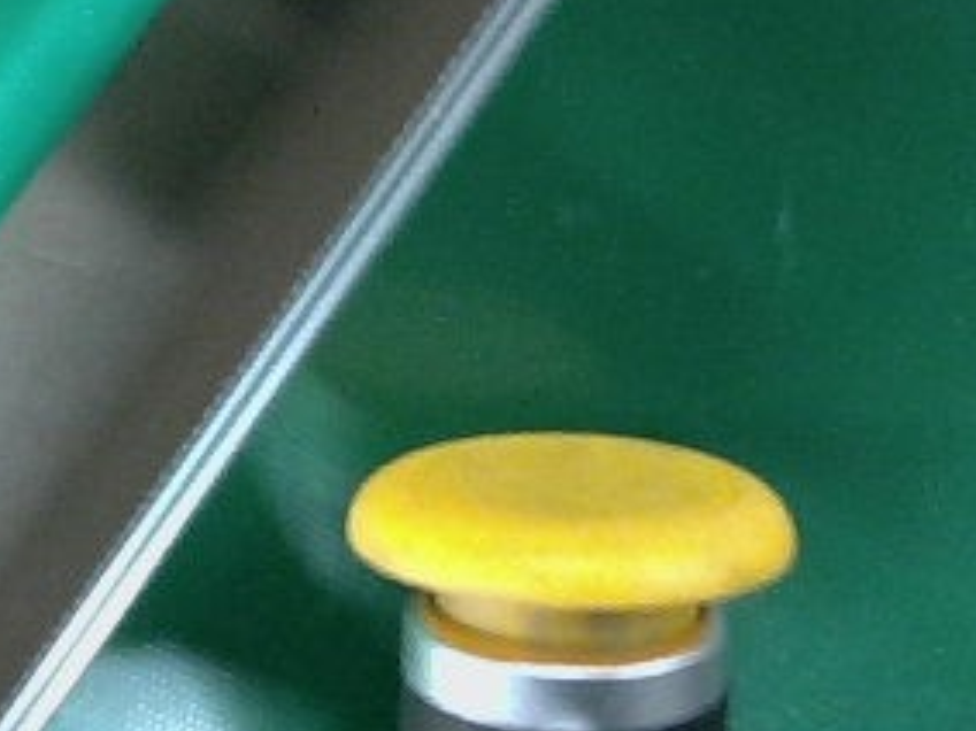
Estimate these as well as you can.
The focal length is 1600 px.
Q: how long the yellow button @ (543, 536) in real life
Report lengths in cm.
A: About 4.0 centimeters
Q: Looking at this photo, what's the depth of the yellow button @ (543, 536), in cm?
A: About 13.9 centimeters
